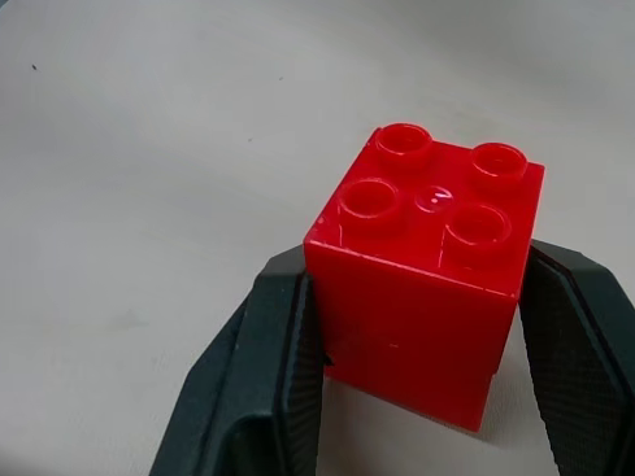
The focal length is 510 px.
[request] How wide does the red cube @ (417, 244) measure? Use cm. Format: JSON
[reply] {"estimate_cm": 3.3}
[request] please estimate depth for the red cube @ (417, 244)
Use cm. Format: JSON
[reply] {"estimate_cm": 7.8}
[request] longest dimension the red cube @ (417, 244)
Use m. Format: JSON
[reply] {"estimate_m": 0.050}
